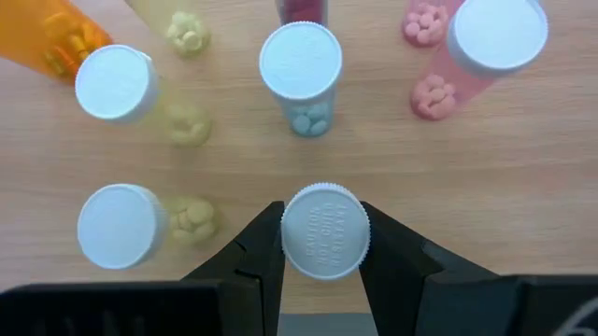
[INFO] pixel (x=217, y=44)-pixel (x=335, y=225) closer to camera: Pixel (x=335, y=225)
[INFO] depth to pixel (x=211, y=123): 16.1 cm
[INFO] camera-to-pixel (x=353, y=304) distance: 14.7 cm
[INFO] distance pixel (x=349, y=288) to pixel (x=335, y=225): 7.5 cm
[INFO] estimated 3D distance, pixel (x=217, y=44) to pixel (x=410, y=129): 11.3 cm
[INFO] range to pixel (x=410, y=129): 15.2 cm
